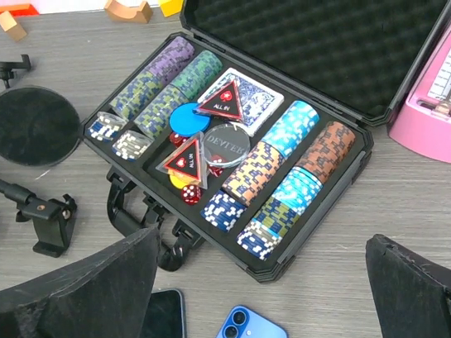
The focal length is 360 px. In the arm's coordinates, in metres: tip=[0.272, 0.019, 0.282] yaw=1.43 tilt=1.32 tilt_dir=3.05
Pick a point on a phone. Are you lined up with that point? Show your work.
Phone: at (161, 335)
Where the gripper would land if it went straight down: (303, 317)
Offset right in the picture ~ -0.160 m
Offset up in the picture ~ -0.020 m
Picture right, in the arm's axes = (cos(yaw), sin(yaw)) = (cos(1.43), sin(1.43)) = (0.140, 0.990)
Picture up, in the arm's axes = (-sin(yaw), cos(yaw)) = (-0.990, 0.140)
Move = offset right * picture right + offset up * picture up = -0.160 * (0.140, 0.990) + (-0.020) * (-0.990, 0.140) = (-0.003, -0.161) m
New position = tip + move = (0.272, 0.019) + (-0.003, -0.161) = (0.269, -0.142) m
Distance to move = sqrt((-0.003)**2 + (-0.161)**2) = 0.161 m
Lined up (within 0.02 m)? 0.161 >= 0.02, so no
